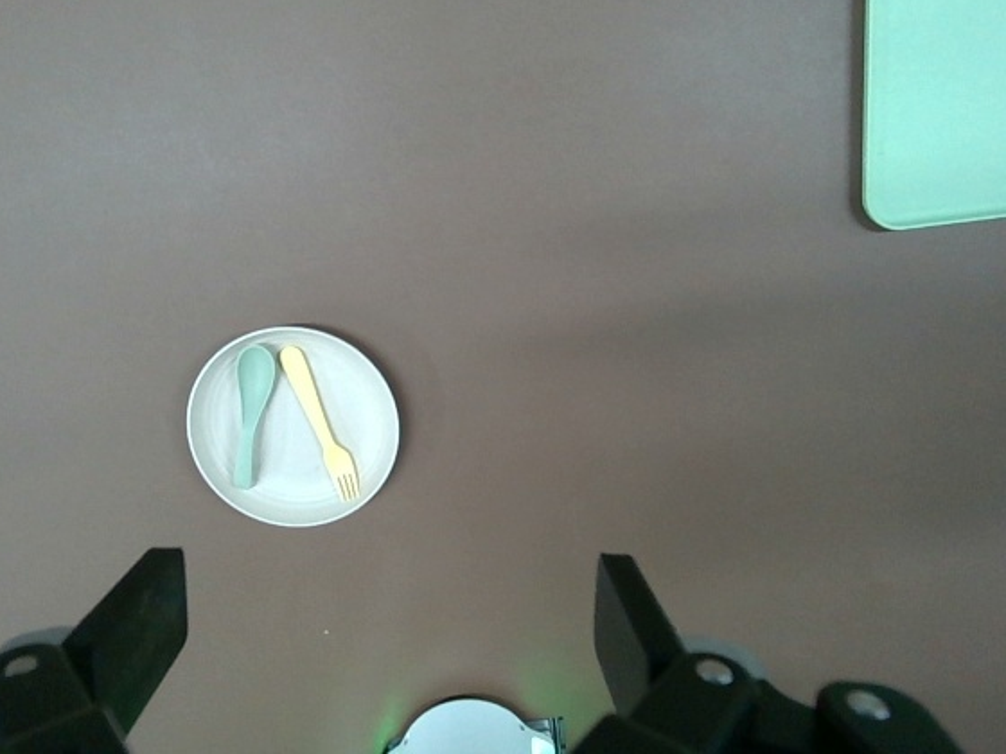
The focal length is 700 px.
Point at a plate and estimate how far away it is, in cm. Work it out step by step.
Position in the image: (293, 494)
Edges: (187, 427), (397, 427)
Size in the image = 397 - 187 = 210 px
Actual size ≈ 19.8 cm
Distance from the camera = focal length * actual size / size in the image = 700 * 19.8 / 210 = 66.0 cm
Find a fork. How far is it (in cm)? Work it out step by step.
Position in the image: (336, 458)
Edges: (284, 347), (355, 496)
Size in the image = sqrt((355 - 284)^2 + (496 - 347)^2) = 165 px
Actual size ≈ 16.2 cm
Distance from the camera = focal length * actual size / size in the image = 700 * 16.2 / 165 = 68.7 cm
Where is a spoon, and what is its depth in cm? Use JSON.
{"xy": [257, 363], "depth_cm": 64.4}
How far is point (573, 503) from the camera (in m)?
0.694
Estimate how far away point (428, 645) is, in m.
0.728
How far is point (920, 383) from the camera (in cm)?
67.1
